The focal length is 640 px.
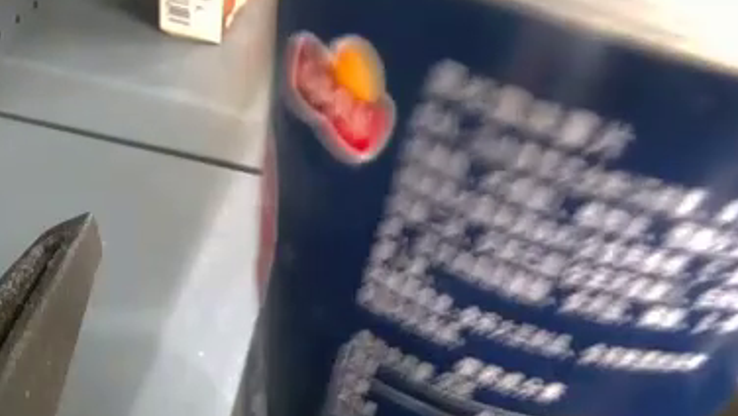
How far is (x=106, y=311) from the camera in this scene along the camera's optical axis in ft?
0.873

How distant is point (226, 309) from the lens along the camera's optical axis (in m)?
0.285

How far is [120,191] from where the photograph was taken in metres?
0.327

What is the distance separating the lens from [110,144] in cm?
35.4

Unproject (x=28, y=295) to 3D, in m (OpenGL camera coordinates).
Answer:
(-0.052, -0.013, -0.092)

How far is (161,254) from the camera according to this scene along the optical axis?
0.991ft

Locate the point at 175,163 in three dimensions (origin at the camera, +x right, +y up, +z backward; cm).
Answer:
(-11.1, 2.5, -35.6)

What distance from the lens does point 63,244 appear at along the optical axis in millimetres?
103

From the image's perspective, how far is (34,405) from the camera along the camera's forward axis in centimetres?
8.5

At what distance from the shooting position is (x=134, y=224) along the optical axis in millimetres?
312

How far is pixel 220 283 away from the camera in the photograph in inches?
11.70

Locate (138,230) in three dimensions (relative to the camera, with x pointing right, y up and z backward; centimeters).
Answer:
(-11.6, -1.1, -31.0)
